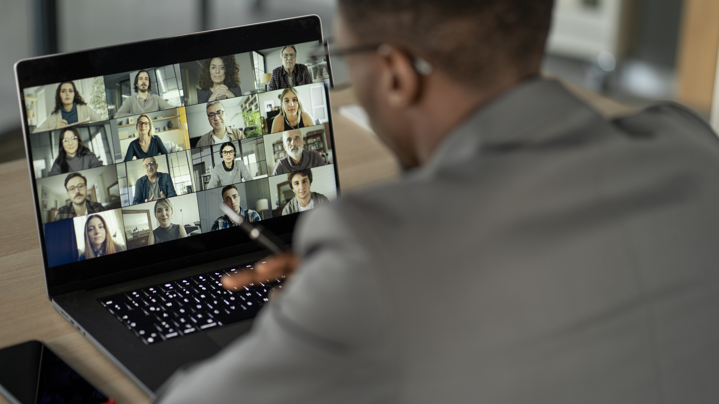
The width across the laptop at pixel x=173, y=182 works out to 33.2 cm.
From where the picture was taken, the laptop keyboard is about 106.4 cm away.
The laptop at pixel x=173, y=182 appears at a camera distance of 111.4 cm.
